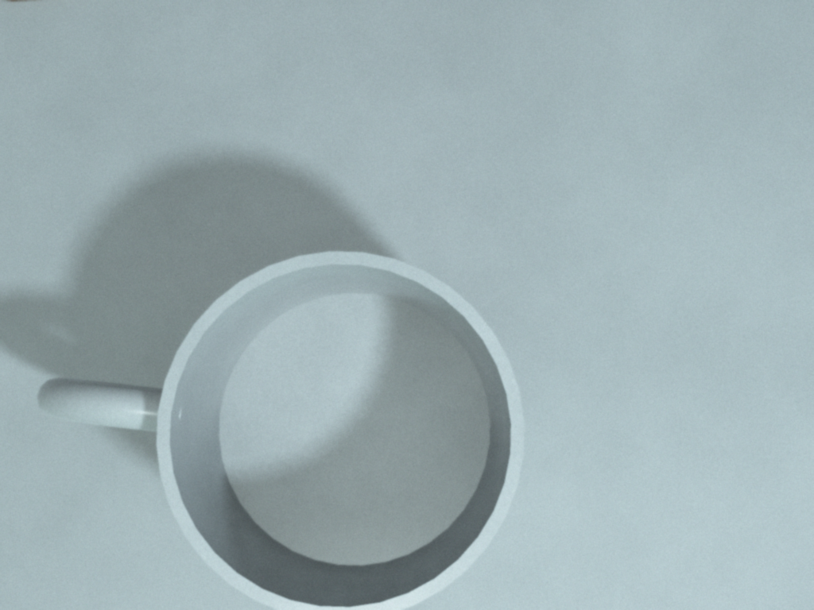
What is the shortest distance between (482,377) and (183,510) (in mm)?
100

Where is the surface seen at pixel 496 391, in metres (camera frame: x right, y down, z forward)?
(0.022, 0.022, 0.302)

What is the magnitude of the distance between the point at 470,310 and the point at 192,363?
0.066 meters

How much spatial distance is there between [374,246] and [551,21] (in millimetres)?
85

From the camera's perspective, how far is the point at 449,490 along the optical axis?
342 millimetres

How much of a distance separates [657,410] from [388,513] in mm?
83

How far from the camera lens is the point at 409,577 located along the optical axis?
29.4 cm

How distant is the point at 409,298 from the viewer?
0.325 meters

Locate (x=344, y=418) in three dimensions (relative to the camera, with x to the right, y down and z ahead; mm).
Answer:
(-18, 32, 344)

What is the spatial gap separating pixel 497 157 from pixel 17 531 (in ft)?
0.576

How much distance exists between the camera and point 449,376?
345 mm

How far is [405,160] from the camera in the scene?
1.163 ft

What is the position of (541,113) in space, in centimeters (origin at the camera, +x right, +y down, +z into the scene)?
(4.0, -5.6, 35.5)

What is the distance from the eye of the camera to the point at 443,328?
0.346 meters

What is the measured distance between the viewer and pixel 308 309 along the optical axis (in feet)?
1.137

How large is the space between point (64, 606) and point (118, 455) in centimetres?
4.5

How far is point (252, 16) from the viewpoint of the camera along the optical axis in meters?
0.358

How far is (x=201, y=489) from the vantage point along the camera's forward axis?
298mm
